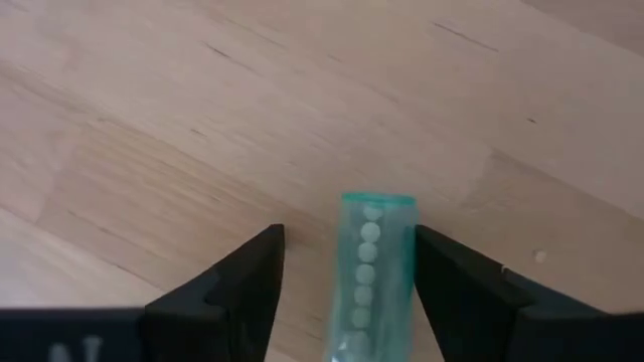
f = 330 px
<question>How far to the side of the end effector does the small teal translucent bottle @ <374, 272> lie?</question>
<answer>Right: 0.005 m</answer>
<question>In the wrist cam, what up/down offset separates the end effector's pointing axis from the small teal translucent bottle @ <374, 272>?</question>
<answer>Down: 0.004 m</answer>
